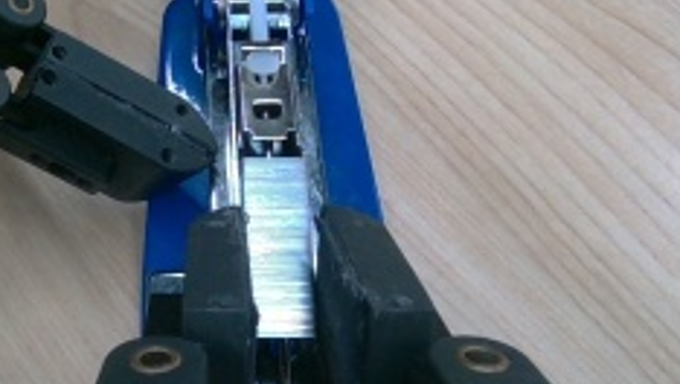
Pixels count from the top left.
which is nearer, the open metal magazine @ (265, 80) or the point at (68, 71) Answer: the point at (68, 71)
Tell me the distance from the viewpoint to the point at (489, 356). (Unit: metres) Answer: 0.072 metres
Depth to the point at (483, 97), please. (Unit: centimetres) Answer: 18.5 centimetres
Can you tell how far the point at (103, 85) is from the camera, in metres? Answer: 0.115 metres
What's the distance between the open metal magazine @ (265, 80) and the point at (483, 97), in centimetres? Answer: 7.4 centimetres
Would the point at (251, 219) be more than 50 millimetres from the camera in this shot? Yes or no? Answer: yes
